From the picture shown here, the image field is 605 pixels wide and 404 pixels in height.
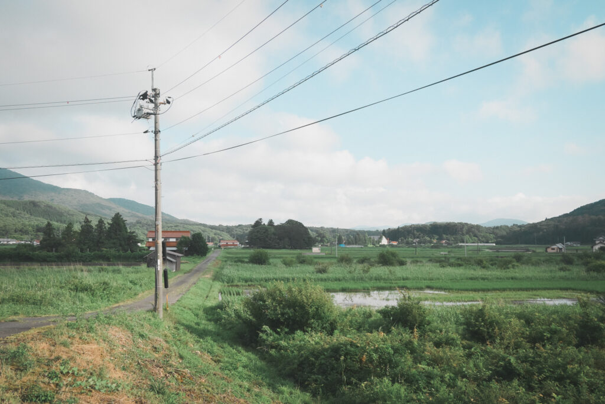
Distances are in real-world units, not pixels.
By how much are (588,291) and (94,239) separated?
3590 inches

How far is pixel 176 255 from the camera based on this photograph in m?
49.4

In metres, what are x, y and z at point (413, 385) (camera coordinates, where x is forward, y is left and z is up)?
(12.12, -4.01, -6.59)

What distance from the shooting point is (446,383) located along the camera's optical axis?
12.0m

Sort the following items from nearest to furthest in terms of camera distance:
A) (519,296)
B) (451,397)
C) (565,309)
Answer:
(451,397) → (565,309) → (519,296)

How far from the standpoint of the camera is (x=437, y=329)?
18.8 m

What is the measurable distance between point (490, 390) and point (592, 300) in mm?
25578

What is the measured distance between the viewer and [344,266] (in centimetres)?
5831

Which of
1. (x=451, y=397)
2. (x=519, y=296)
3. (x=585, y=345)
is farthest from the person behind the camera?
(x=519, y=296)

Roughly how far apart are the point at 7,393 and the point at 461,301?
32.8m

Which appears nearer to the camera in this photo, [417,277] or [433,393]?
[433,393]

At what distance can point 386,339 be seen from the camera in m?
15.1

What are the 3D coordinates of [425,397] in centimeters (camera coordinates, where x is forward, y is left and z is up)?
(1062, -387, -617)

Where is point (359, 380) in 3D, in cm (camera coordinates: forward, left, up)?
(1276, -216, -674)

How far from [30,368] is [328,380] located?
9678 millimetres

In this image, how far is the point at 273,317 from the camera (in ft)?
57.6

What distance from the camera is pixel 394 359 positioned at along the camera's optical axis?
43.0ft

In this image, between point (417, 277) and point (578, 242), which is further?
point (578, 242)

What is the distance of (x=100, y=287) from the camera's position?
2219cm

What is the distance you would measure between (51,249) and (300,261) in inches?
2135

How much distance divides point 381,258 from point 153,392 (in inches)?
2361

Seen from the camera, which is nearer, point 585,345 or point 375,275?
point 585,345

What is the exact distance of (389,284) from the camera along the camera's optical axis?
40969mm
